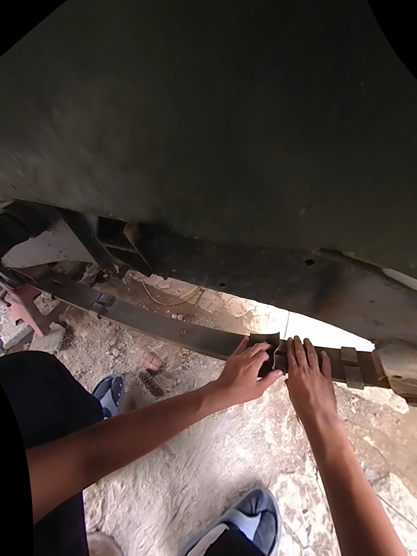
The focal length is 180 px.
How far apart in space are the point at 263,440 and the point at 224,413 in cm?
13.2

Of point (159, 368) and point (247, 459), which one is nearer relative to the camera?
point (247, 459)

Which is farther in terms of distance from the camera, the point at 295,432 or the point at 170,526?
the point at 295,432

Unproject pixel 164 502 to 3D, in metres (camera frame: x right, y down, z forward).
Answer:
(-0.115, 0.587, 0.480)

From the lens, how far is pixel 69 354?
683 millimetres

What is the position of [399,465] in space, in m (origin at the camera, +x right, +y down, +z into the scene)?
(0.563, 0.555, 0.541)

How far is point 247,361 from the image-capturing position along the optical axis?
0.379m

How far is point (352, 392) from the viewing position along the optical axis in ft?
2.138

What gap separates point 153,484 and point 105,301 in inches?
20.14

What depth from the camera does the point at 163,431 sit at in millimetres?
298

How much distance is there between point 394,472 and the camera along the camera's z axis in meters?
0.533

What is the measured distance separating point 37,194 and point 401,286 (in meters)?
0.323

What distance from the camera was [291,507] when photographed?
471 millimetres

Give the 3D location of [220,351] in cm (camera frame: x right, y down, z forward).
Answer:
(3.2, 19.4, 48.2)

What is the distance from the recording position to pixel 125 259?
0.218 meters

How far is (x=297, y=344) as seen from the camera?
41.8 cm

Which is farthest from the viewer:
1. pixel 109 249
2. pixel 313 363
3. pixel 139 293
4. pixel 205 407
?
pixel 139 293

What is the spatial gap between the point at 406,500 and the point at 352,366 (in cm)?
51.7

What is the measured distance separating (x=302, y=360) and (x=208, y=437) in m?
0.410

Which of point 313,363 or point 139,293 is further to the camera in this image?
point 139,293

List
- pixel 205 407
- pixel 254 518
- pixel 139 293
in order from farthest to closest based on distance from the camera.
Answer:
pixel 139 293, pixel 254 518, pixel 205 407

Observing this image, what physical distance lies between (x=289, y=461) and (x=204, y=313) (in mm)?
534

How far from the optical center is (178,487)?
49.9 cm
